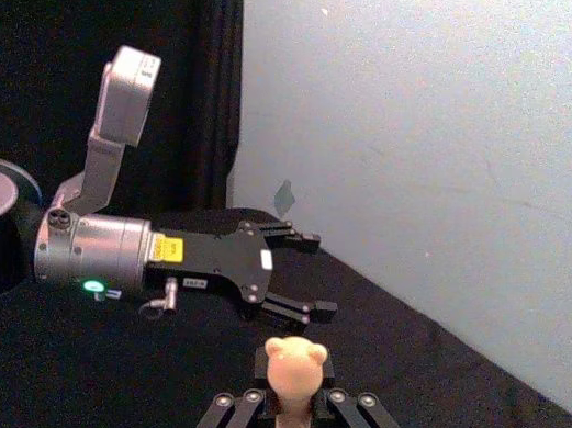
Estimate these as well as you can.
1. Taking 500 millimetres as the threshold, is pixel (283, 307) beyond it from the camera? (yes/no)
No
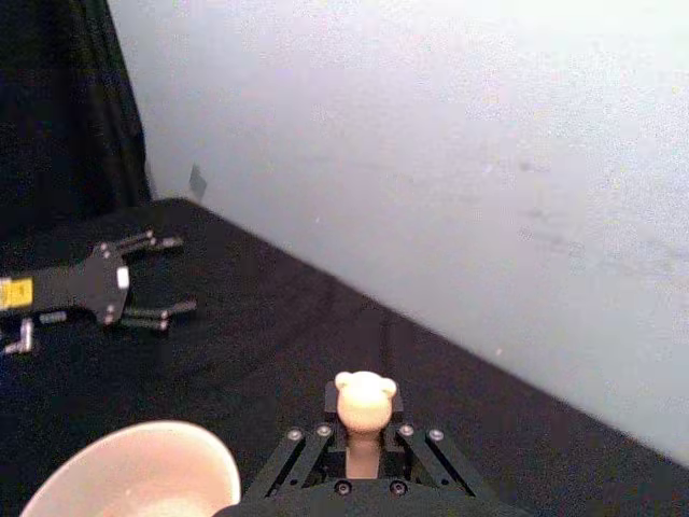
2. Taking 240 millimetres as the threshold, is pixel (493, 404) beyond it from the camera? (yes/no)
Yes
